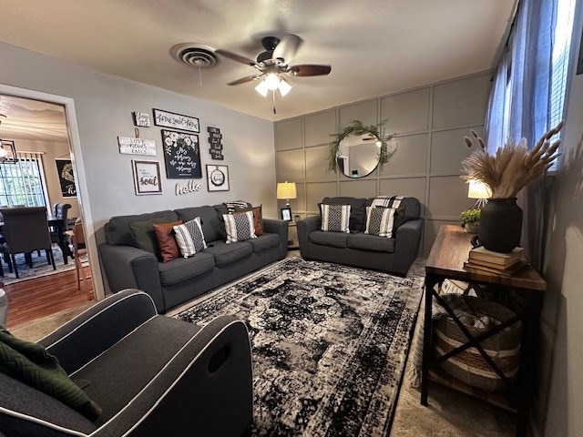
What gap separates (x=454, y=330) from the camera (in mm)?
1224

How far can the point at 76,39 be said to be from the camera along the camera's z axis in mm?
2014

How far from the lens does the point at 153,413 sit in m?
0.66

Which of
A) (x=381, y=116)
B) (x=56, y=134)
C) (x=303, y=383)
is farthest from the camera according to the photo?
(x=56, y=134)

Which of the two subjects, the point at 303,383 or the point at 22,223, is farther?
the point at 22,223

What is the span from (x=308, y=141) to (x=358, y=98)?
1081 mm

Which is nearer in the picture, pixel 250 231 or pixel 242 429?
pixel 242 429

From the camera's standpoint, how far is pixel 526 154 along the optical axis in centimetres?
101

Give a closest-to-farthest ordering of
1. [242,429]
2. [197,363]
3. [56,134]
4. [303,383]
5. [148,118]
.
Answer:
[197,363]
[242,429]
[303,383]
[148,118]
[56,134]

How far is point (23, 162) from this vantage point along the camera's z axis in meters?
5.51

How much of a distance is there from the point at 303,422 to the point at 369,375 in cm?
50

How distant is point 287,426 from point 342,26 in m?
2.68

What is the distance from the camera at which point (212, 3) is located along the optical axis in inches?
65.6

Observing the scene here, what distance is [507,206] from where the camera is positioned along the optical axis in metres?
1.07

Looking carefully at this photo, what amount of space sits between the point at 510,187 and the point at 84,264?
203 inches

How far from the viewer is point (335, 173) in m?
4.19

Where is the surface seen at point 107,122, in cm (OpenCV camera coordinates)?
(-199, -104, 266)

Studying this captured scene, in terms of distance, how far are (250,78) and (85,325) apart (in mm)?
2296

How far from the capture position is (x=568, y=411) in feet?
2.71

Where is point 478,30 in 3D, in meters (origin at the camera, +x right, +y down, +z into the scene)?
(1.58, -1.58, 2.07)

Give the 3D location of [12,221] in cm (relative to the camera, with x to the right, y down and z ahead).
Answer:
(-385, 4, 340)

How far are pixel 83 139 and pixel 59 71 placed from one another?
0.62 m

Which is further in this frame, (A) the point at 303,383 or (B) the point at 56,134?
(B) the point at 56,134
